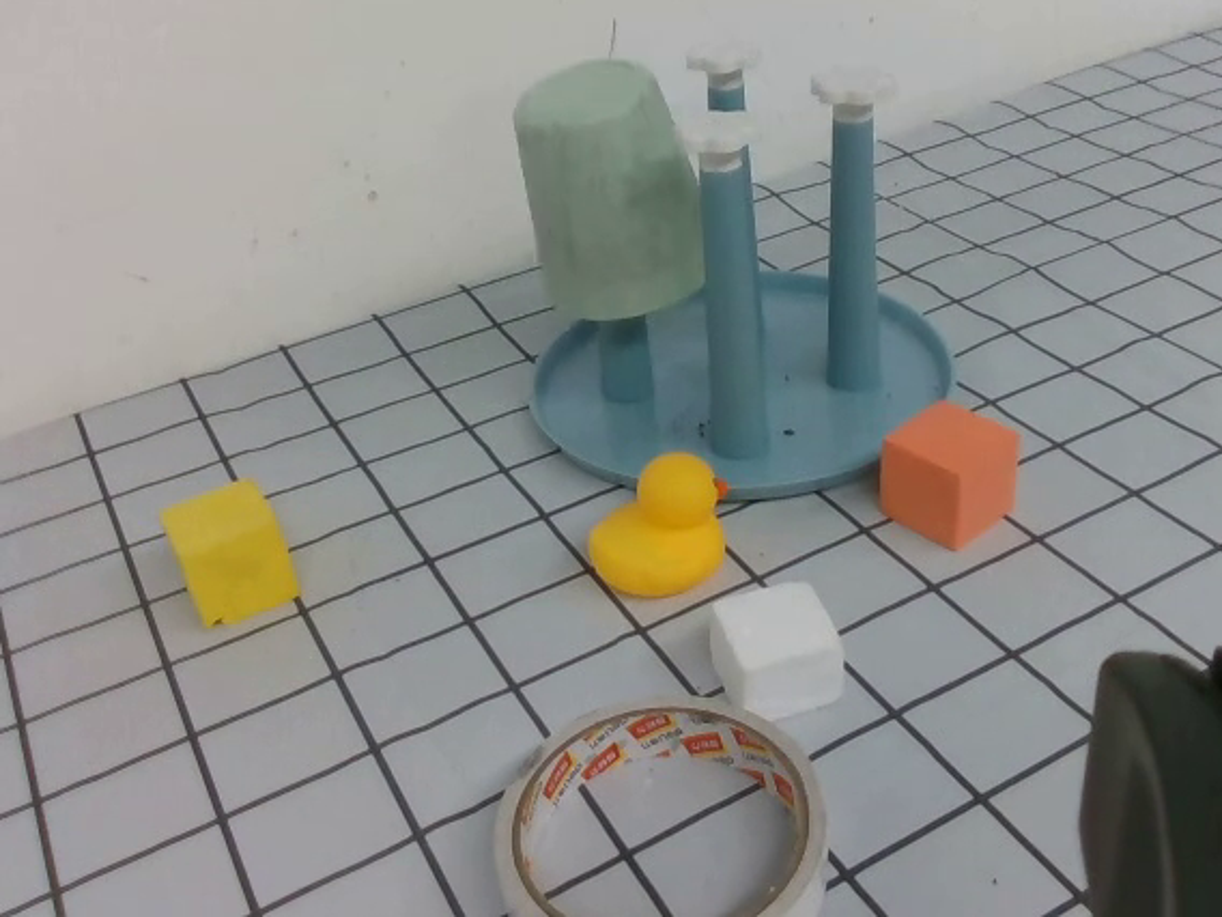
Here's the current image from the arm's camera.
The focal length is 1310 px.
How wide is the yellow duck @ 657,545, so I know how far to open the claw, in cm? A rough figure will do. Close to 5 centimeters.
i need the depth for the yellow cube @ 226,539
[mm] That's 476 millimeters.
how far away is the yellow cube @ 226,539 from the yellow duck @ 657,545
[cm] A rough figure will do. Around 16 centimeters.
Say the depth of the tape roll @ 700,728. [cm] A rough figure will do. Maybe 41 centimeters.
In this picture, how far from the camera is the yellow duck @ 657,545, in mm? Maybe 477 millimeters.
